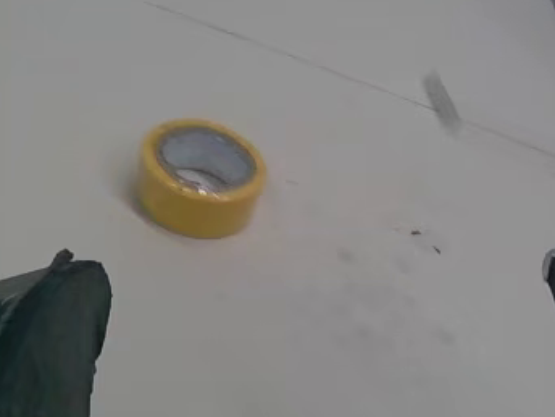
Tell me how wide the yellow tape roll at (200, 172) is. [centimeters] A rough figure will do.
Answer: around 4 cm
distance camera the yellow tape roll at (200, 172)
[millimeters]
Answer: around 247 mm
